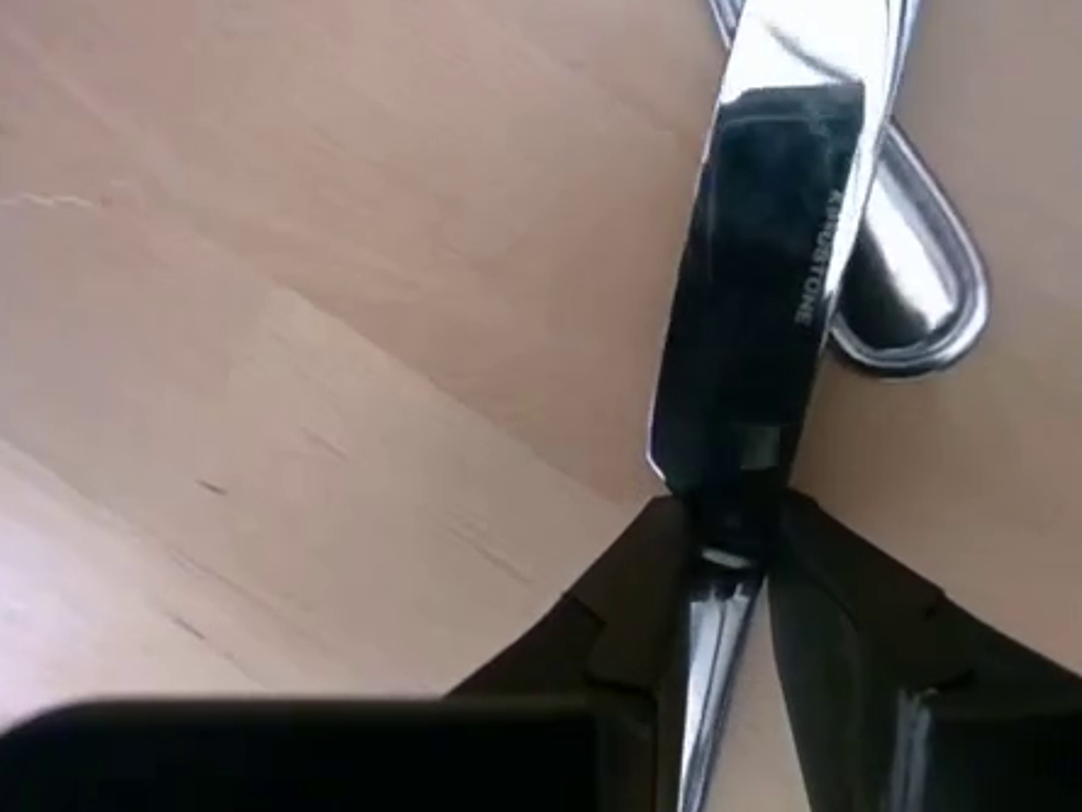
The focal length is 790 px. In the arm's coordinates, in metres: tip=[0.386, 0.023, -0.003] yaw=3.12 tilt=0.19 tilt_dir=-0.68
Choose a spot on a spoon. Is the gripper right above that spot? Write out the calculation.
Spoon: at (905, 267)
Spot straight below the gripper: (737, 526)
Error right in the image ≈ 0.020 m
Error up in the image ≈ 0.035 m
Image right, in the arm's axes = (cos(yaw), sin(yaw)) = (cos(3.12), sin(3.12)) = (-1.000, 0.022)
Image up, in the arm's axes = (-sin(yaw), cos(yaw)) = (-0.022, -1.000)
Move = error right × image right + error up × image up = 0.020 × (-1.000, 0.022) + 0.035 × (-0.022, -1.000) = (-0.021, -0.035) m
New position = tip + move = (0.386, 0.023) + (-0.021, -0.035) = (0.365, -0.012) m
Distance to move = √((-0.021)² + (-0.035)²) = 0.041 m
Lined up (within 0.02 m)? 0.041 ≥ 0.02, so no
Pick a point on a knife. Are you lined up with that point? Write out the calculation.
Knife: at (761, 249)
Spot straight below the gripper: (737, 526)
Error right in the image ≈ 0.002 m
Error up in the image ≈ 0.038 m
Image right, in the arm's axes = (cos(yaw), sin(yaw)) = (cos(3.12), sin(3.12)) = (-1.000, 0.022)
Image up, in the arm's axes = (-sin(yaw), cos(yaw)) = (-0.022, -1.000)
Move = error right × image right + error up × image up = 0.002 × (-1.000, 0.022) + 0.038 × (-0.022, -1.000) = (-0.003, -0.038) m
New position = tip + move = (0.386, 0.023) + (-0.003, -0.038) = (0.383, -0.015) m
Distance to move = √((-0.003)² + (-0.038)²) = 0.038 m
Lined up (within 0.02 m)? 0.038 ≥ 0.02, so no
